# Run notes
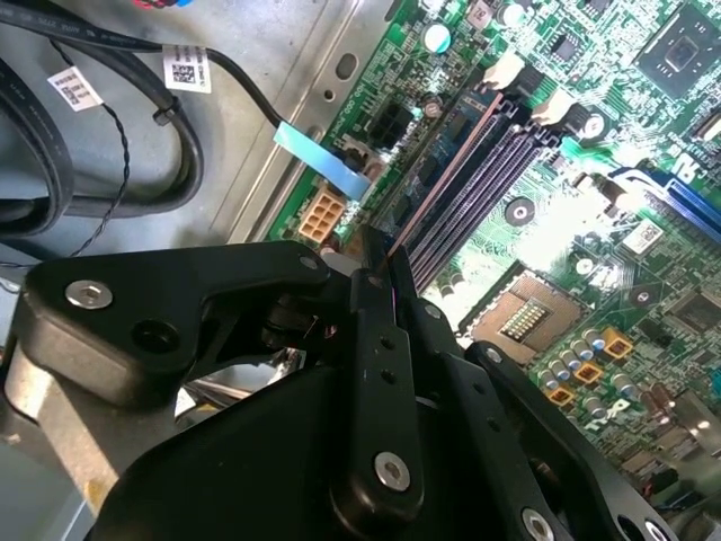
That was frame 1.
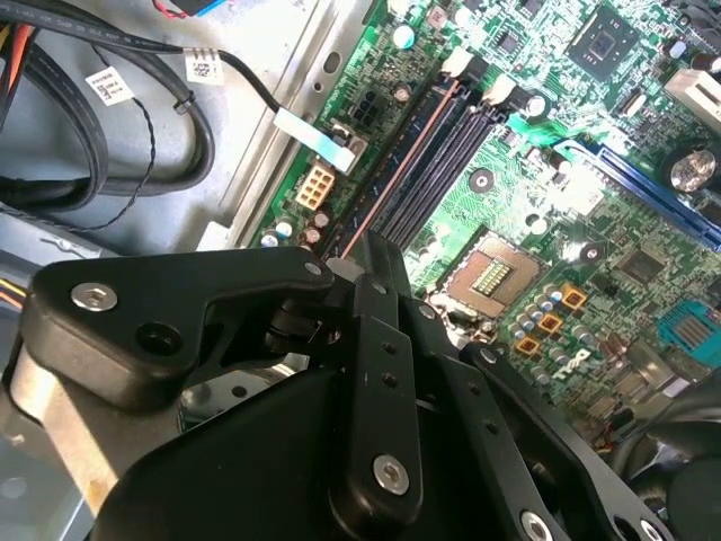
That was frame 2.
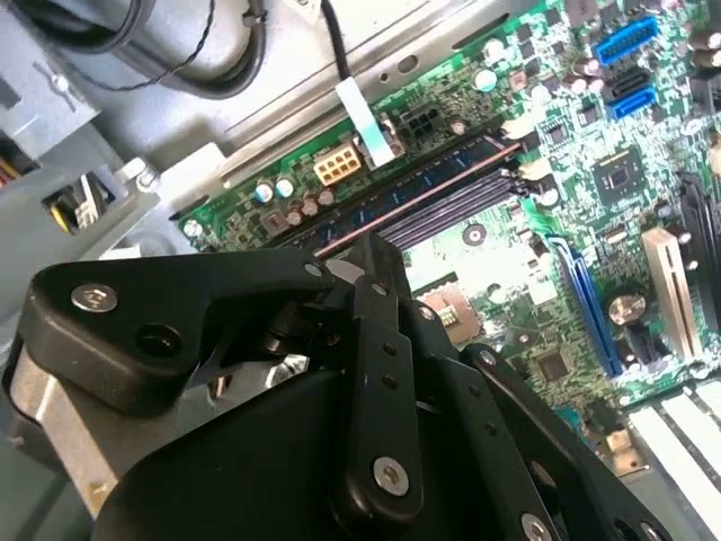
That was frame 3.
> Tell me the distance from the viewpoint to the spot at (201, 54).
19.2 centimetres
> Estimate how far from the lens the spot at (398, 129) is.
19.5 centimetres
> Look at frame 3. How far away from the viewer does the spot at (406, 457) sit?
6.7 centimetres
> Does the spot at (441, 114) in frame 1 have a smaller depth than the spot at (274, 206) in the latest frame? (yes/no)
yes
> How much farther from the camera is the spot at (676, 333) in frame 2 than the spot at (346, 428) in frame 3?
17.5 centimetres
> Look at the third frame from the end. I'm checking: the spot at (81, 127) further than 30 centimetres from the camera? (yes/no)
no
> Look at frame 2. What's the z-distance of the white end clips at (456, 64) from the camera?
16.8 centimetres
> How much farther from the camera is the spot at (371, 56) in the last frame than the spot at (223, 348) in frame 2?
9.6 centimetres
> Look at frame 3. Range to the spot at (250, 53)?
18.6 centimetres
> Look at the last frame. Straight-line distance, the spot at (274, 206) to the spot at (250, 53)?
6.6 centimetres
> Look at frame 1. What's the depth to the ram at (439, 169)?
16.1 centimetres
